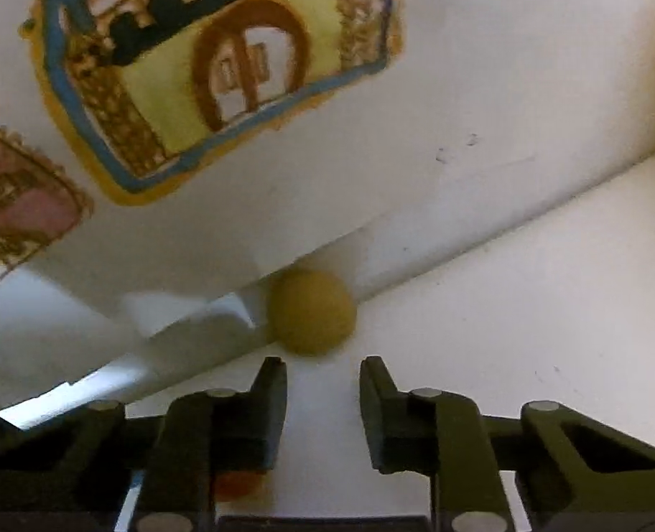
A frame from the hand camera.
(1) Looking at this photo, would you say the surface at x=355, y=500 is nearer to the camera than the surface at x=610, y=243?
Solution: Yes
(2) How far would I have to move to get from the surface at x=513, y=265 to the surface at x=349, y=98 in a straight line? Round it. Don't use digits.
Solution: Ten centimetres
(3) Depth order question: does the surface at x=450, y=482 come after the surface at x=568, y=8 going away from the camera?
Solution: No
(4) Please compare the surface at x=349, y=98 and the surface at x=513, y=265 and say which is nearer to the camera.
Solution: The surface at x=349, y=98
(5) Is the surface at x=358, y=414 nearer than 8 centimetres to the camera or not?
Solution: No
